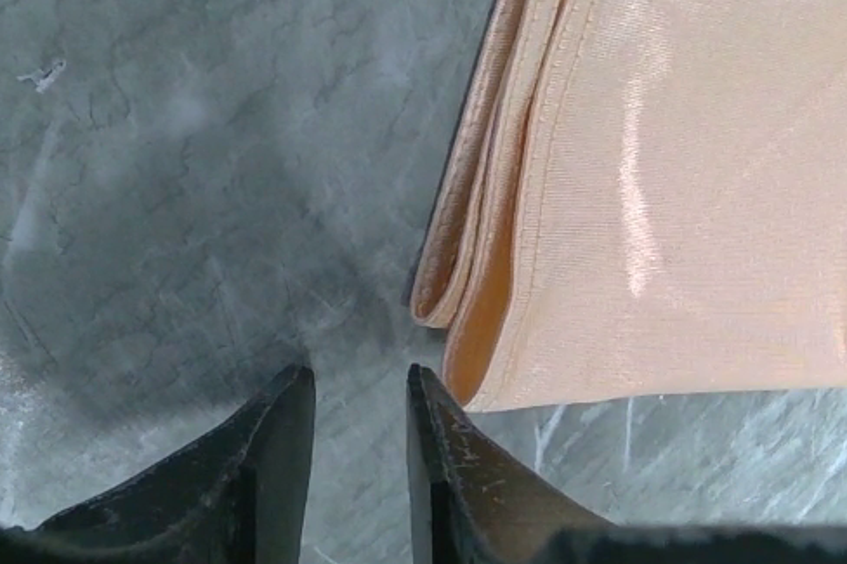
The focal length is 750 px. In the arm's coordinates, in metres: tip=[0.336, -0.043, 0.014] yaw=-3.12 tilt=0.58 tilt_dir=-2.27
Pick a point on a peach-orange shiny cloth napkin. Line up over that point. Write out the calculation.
Peach-orange shiny cloth napkin: at (785, 184)
Spot straight below the gripper: (344, 360)
Error right in the image ≈ 0.114 m
Error up in the image ≈ 0.025 m
Image right, in the arm's axes = (cos(yaw), sin(yaw)) = (cos(-3.12), sin(-3.12)) = (-1.000, -0.022)
Image up, in the arm's axes = (-sin(yaw), cos(yaw)) = (0.022, -1.000)
Move = error right × image right + error up × image up = 0.114 × (-1.000, -0.022) + 0.025 × (0.022, -1.000) = (-0.113, -0.028) m
New position = tip + move = (0.336, -0.043) + (-0.113, -0.028) = (0.223, -0.071) m
Distance to move = √((-0.113)² + (-0.028)²) = 0.116 m
Already lined up (within 0.02 m)? 0.116 ≥ 0.02, so no
